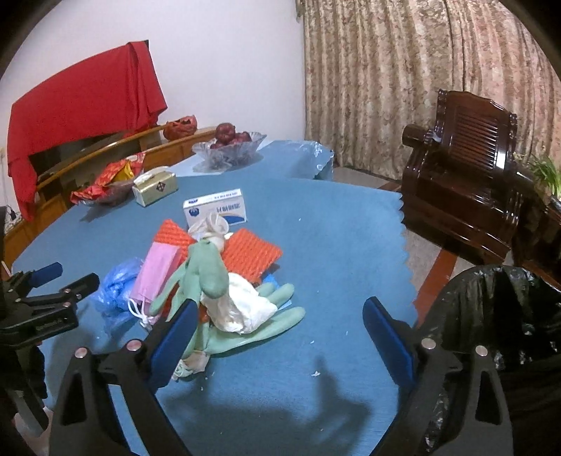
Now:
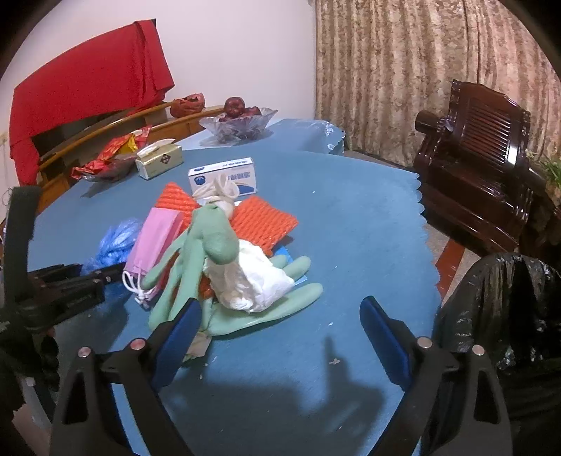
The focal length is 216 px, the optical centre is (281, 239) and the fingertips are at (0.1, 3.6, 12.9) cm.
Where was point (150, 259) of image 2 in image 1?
[154, 289]
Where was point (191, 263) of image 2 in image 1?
[190, 294]
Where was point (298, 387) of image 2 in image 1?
[287, 397]
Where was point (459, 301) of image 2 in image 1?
[432, 317]
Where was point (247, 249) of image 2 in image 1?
[236, 282]
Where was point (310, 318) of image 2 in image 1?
[295, 337]
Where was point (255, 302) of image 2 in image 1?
[244, 325]
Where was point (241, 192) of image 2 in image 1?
[232, 223]
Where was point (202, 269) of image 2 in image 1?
[200, 300]
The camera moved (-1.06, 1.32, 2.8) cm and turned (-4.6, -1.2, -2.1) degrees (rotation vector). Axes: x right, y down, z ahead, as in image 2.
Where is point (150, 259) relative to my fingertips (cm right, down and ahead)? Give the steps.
In image 1: (154, 289)
Lens distortion: too large to triangulate
Depth by eye ≈ 17.0 cm
Right of the camera ≈ -11.8 cm
Down from the camera ≈ 1.9 cm
From the fingertips = (right, down, depth) - fingertips = (-11.8, 1.9, 17.0) - (0.1, 3.6, 12.9) = (-11.9, -1.7, 4.1) cm
Between the fingers? no
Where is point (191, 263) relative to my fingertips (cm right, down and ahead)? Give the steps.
In image 1: (190, 294)
Lens distortion: too large to triangulate
Depth by eye ≈ 13.5 cm
Right of the camera ≈ -6.0 cm
Down from the camera ≈ 1.6 cm
From the fingertips = (right, down, depth) - fingertips = (-6.0, 1.6, 13.5) - (0.1, 3.6, 12.9) = (-6.1, -2.0, 0.6) cm
Between the fingers? no
